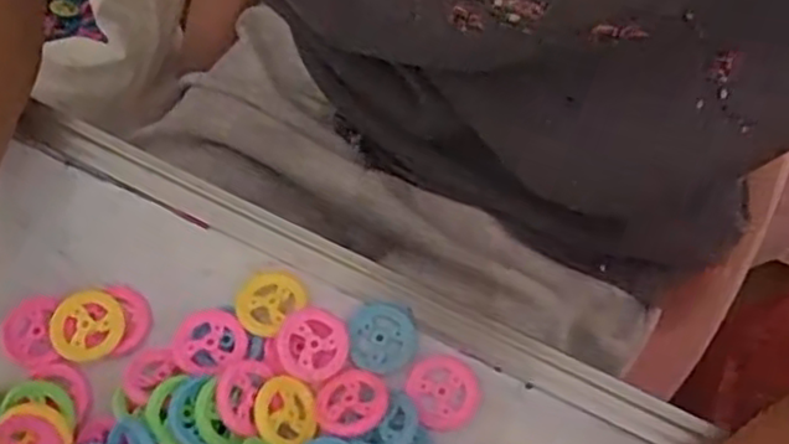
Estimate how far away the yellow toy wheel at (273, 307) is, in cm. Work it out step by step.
Opposite edges: (242, 326), (296, 277)
True size ≈ 3.1 cm
Apparent size = √((296 - 242)² + (326 - 277)²) = 73 px
Focal length ≈ 810 px
Distance = focal length · true size / apparent size = 810 · 3.1 / 73 = 34.4 cm
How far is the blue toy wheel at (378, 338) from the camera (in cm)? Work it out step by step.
Opposite edges: (382, 301), (382, 374)
True size ≈ 3.1 cm
Apparent size = 374 - 301 = 73 px
Distance = focal length · true size / apparent size = 810 · 3.1 / 73 = 34.4 cm
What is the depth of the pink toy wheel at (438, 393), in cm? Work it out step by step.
Opposite edges: (404, 391), (480, 391)
True size ≈ 3.1 cm
Apparent size = 480 - 404 = 76 px
Distance = focal length · true size / apparent size = 810 · 3.1 / 76 = 33.0 cm
